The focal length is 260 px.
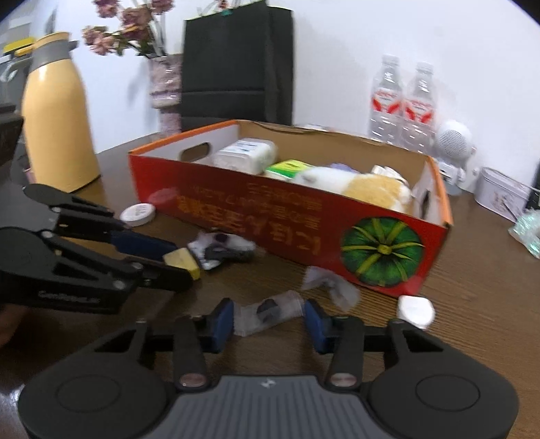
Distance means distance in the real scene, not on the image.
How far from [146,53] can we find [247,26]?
0.32 m

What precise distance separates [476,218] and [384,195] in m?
0.27

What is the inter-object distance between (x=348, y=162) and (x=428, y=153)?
0.606 feet

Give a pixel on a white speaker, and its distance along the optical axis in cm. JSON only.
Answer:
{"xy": [453, 141], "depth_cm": 34.5}

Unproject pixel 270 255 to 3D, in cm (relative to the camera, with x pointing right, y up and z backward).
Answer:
(0.1, -3.1, -21.9)

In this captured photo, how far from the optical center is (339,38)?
0.42m

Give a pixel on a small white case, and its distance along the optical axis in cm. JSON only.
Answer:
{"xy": [415, 309], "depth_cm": 15.1}

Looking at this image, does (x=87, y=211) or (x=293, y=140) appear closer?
(x=87, y=211)

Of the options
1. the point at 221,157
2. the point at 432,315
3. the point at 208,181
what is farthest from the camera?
the point at 221,157

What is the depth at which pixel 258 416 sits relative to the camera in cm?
4.0

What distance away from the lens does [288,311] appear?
6.34 inches

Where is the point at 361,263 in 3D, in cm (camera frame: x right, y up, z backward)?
(6.7, -3.1, -17.6)

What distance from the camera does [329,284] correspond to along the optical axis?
17.8 cm

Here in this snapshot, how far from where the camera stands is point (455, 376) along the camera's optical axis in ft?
0.14

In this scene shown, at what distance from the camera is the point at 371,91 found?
0.45 metres

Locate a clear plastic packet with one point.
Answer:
[268, 311]

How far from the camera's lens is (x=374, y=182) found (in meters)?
0.20

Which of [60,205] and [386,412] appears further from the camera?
[60,205]

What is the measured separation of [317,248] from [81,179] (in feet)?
1.40

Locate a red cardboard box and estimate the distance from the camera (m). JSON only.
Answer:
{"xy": [268, 210], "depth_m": 0.197}

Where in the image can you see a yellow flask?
[55,116]

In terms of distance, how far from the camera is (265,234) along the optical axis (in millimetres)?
213
